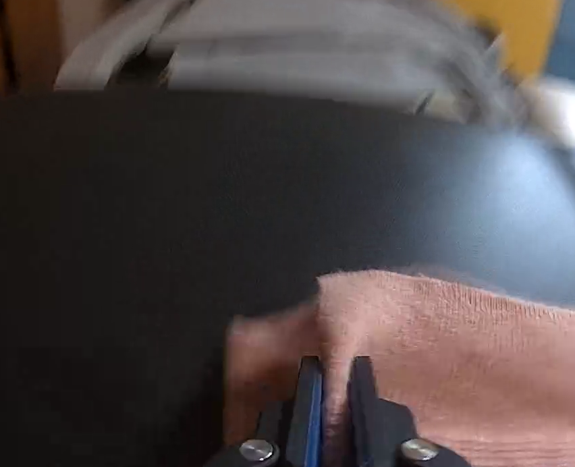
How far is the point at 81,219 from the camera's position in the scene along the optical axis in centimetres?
23.0

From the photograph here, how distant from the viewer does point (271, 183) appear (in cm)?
26.0

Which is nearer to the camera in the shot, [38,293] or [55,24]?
[38,293]

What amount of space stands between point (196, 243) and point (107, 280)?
0.174 ft

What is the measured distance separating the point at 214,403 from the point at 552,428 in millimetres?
142

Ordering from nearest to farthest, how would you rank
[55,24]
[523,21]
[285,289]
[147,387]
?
[147,387] < [285,289] < [523,21] < [55,24]

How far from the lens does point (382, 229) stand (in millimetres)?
238

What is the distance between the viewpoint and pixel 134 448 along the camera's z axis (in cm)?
14.5

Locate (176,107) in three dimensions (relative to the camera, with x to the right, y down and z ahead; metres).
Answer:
(-0.092, -0.103, 0.319)

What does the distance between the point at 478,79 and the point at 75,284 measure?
63.1 centimetres

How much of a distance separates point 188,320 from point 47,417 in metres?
0.08

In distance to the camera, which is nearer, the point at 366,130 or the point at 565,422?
the point at 565,422

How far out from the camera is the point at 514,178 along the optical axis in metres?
0.29

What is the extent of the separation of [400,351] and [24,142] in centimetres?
31.8

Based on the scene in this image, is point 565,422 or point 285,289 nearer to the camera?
point 565,422

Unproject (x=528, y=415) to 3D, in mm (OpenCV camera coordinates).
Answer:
(95, 73, 132)

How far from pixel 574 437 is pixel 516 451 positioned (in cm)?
2.8

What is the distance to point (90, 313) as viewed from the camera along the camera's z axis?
18.8 cm

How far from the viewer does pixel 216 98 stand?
1.087 feet

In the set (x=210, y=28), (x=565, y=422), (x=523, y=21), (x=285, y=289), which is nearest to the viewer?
(x=565, y=422)

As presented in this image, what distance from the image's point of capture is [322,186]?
26.1cm

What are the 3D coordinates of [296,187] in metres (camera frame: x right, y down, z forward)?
(0.006, -0.029, 0.259)

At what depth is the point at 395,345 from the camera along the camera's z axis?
151mm
